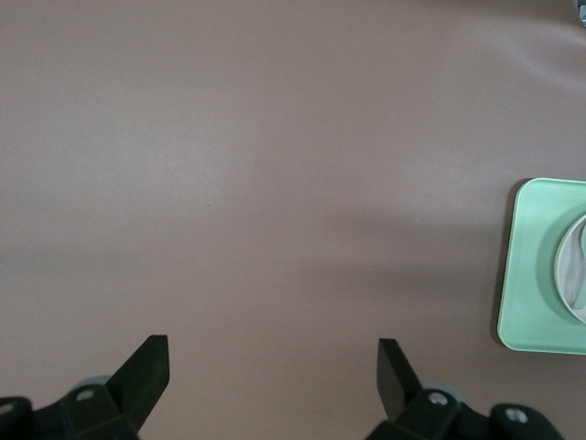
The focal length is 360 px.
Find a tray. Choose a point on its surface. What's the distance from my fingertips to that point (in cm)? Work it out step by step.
Where the fingertips would meet: at (273, 358), depth ≈ 16.4 cm
Tray: at (536, 323), depth ≈ 54.6 cm
Ahead = object depth - fingertip depth = 54.6 - 16.4 = 38.2 cm
Right of the fingertips ≈ 38.3 cm
Down from the fingertips ≈ 9.2 cm
Total distance = √(ahead² + right² + down²) = √(38.2² + 38.3² + 9.2²) = 54.9 cm
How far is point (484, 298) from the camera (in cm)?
54.5
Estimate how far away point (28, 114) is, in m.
0.494
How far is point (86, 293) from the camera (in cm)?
51.9
